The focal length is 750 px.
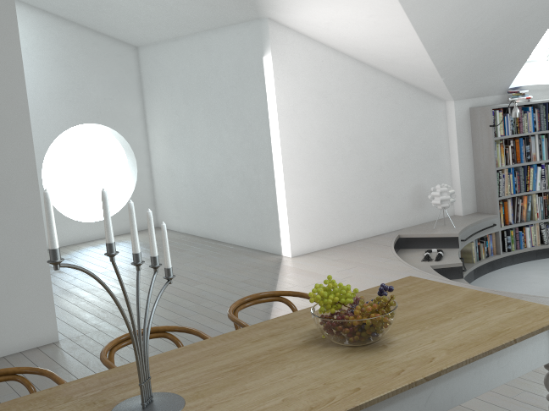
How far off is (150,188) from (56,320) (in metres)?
4.89

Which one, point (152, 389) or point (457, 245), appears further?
point (457, 245)

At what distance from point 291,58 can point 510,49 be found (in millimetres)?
2601

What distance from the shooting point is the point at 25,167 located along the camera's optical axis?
5924 millimetres

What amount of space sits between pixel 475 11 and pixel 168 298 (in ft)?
13.5

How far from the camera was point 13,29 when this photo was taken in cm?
577

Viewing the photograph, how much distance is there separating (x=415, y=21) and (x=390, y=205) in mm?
2673

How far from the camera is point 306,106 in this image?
823 centimetres

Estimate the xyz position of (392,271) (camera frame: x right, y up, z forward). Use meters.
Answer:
(1.14, -0.64, 7.26)

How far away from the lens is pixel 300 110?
8195 millimetres

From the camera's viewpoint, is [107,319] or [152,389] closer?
[152,389]

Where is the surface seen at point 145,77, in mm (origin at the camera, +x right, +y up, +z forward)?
(-1830, 1818, 10557)

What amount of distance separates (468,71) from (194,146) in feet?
11.6

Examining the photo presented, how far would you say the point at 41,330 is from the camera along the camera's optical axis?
20.1ft

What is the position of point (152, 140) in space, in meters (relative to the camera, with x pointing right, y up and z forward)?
(-1.75, 0.93, 10.72)

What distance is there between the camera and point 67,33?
10.0 meters

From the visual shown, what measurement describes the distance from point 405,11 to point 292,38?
1648 mm

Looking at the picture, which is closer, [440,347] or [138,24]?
[440,347]

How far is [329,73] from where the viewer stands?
838 centimetres

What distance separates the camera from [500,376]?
3050 millimetres

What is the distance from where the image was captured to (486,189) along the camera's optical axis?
9.53m

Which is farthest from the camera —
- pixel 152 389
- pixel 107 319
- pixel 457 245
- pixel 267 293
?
pixel 457 245

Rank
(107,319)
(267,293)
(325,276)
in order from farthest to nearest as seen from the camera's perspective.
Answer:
(325,276) → (107,319) → (267,293)
